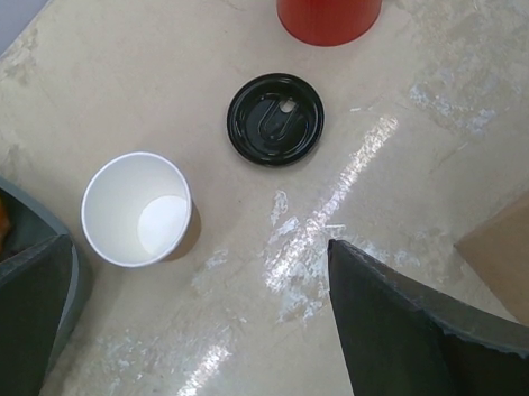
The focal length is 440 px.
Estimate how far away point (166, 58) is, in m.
0.470
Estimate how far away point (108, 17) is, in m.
0.500
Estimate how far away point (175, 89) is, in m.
0.457
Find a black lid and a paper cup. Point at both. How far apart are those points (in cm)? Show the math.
Black lid: at (275, 116), depth ≈ 42.0 cm
Paper cup: at (136, 217), depth ≈ 41.2 cm
Offset in the image plane ≈ 16.3 cm
Depth offset = 42.0 - 41.2 = 0.8 cm
Total distance = sqrt(offset in the image plane^2 + depth offset^2) = sqrt(16.3^2 + 0.8^2) = 16.3 cm
